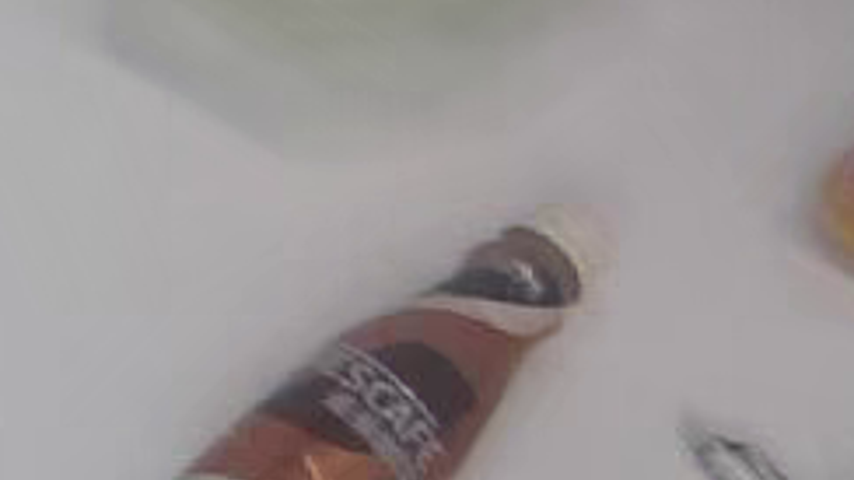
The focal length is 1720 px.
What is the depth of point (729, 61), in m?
0.63
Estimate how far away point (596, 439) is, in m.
0.55
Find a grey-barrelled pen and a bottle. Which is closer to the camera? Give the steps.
Grey-barrelled pen: at (736, 460), depth ≈ 54.0 cm
Bottle: at (337, 460), depth ≈ 48.3 cm
Comparison: 48.3 < 54.0
Closer to the camera: bottle
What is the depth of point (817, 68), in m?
0.63
